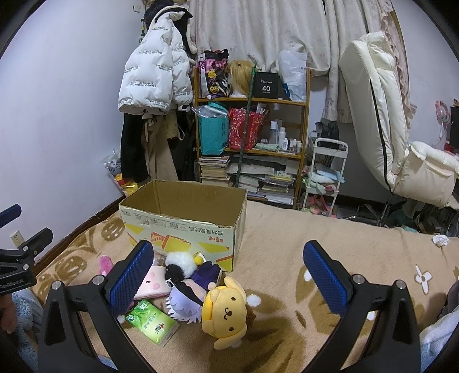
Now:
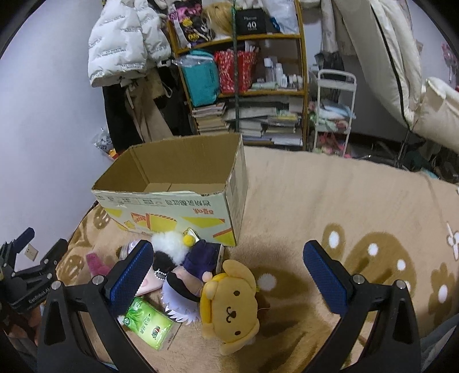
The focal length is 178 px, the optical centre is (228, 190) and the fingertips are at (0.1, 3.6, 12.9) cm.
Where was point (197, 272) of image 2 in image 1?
[203, 283]
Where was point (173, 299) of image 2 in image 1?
[180, 302]
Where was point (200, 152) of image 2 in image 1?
[213, 197]
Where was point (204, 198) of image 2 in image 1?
[219, 230]
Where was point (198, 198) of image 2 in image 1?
[215, 228]
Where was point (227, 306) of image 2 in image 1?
[226, 307]
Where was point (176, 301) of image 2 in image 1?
[182, 304]
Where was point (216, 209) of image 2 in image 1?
[226, 239]
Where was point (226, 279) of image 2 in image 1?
[226, 289]
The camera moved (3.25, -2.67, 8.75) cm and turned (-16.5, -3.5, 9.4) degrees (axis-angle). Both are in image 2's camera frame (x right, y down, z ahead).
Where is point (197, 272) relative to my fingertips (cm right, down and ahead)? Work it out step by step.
Match in image 1: (203, 283)
Lens distortion: too large to triangulate
Estimated depth ≈ 19.5 cm
Right of the camera ≈ -3.7 cm
Down from the camera ≈ 9.9 cm
Offset = (right, down, depth) - fingertips = (-3.7, 9.9, 19.5) - (0.1, 3.6, 12.9) = (-3.8, 6.3, 6.6) cm
Between the fingers? no
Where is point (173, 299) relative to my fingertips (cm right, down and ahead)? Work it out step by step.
Match in image 1: (180, 302)
Lens distortion: significant, but it mostly cancels in the depth
Without the rotation = (180, 302) rotated by (16.5, 3.5, -9.4) degrees = (209, 244)
Shift in y = 244 - 299 = -55 px
Pixels from centre = 244 - 190 = 54 px
Depth = (focal length × move down - pixels from centre × move ahead) / shift = (178 × (-2.67) - 54 × 8.75) / (-55) = (-475.26 - 472.5) / (-55) = -947.76 / (-55) = 17.2 cm
Right of the camera ≈ -6.4 cm
Down from the camera ≈ 12.8 cm
Offset = (right, down, depth) - fingertips = (-6.4, 12.8, 17.2) - (0.1, 3.6, 12.9) = (-6.5, 9.2, 4.3) cm
Between the fingers? no
